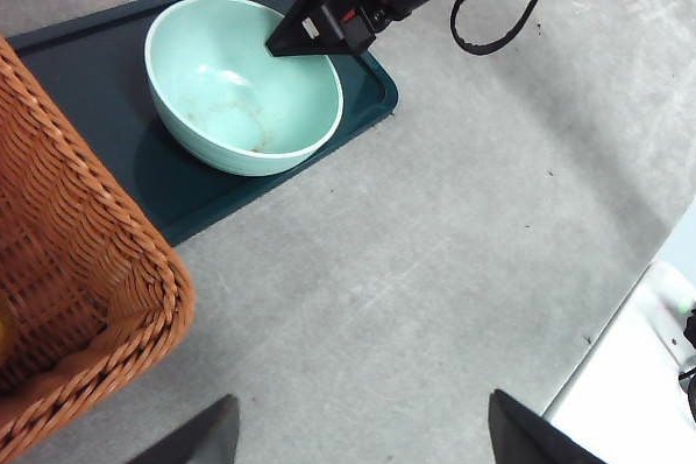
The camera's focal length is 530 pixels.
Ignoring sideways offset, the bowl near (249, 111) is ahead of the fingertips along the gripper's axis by 30.0 cm.
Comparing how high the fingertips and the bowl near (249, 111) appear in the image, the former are lower.
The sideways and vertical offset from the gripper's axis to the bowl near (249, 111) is 8.6 cm left and 5.1 cm up.
